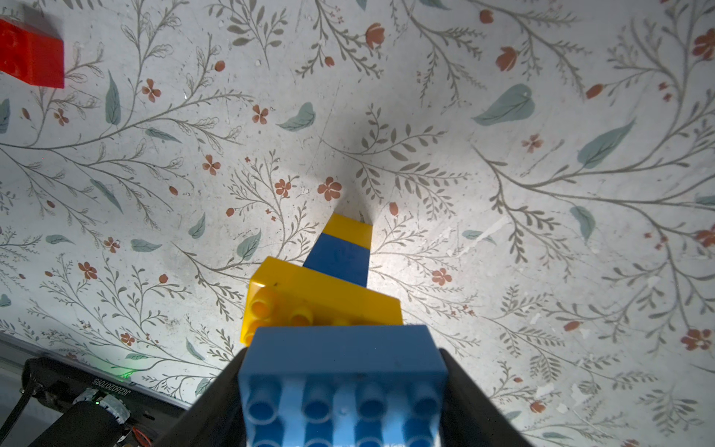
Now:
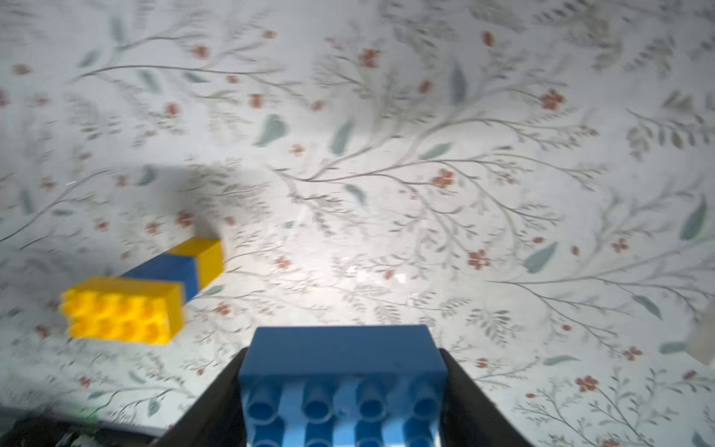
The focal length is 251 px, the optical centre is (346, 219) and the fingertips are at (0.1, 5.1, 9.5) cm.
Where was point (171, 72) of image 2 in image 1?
out of view
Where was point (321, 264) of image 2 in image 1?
[491, 291]
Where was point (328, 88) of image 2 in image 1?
[623, 71]
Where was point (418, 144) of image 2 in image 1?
[703, 181]
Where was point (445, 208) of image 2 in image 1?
[693, 271]
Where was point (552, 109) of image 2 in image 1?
out of view
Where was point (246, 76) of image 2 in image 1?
[509, 19]
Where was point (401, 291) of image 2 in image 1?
[577, 348]
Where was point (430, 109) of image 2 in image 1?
out of view
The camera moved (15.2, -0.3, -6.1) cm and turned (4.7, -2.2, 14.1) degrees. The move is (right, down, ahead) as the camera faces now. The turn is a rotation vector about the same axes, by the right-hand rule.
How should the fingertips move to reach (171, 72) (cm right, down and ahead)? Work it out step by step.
Same point in image 1: out of view, so can't triangulate
Depth ≈ 21.1 cm
Right of the camera ≈ -14.8 cm
Down from the camera ≈ -11.5 cm
Offset = (right, down, depth) − fingertips = (-14.8, -11.5, 21.1) − (0.1, 5.1, 9.5) = (-14.9, -16.6, 11.6) cm
Would the fingertips close on that exact spot? no
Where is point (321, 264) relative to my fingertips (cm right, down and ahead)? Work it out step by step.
Same point in image 1: (491, 291)
Lens distortion: small
With the camera's turn undone = (491, 291) rotated by (-4.7, 2.2, -14.1) degrees = (524, 275)
Parallax in x = 524 − 321 = 203 px
Pixels from centre = 524 − 346 = 178 px
Depth = (focal length × move right − pixels from centre × move ahead) ÷ parallax = (251 × 15.2 − 178 × (-6.1)) ÷ 203 = (3815.2 − (-1085.8)) ÷ 203 = 4901 ÷ 203 = 24.1 cm
Right of the camera ≈ -2.4 cm
Down from the camera ≈ 4.1 cm
Offset = (right, down, depth) − fingertips = (-2.4, 4.1, 24.1) − (0.1, 5.1, 9.5) = (-2.5, -1.0, 14.6) cm
Would the fingertips close on that exact spot? no
